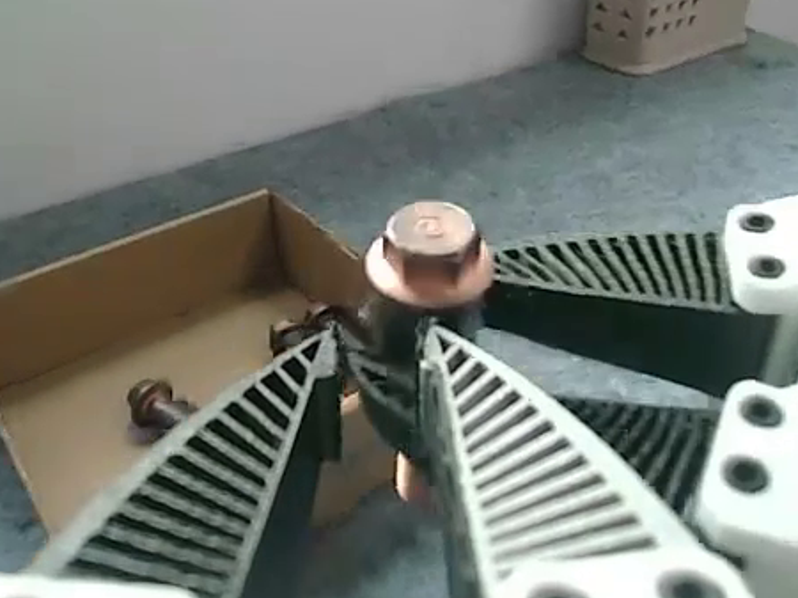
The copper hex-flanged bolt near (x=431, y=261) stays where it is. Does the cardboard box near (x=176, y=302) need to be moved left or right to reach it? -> Right
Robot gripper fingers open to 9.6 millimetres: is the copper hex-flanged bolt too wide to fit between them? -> Yes
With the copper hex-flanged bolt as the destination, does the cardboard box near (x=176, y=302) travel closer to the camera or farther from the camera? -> Closer
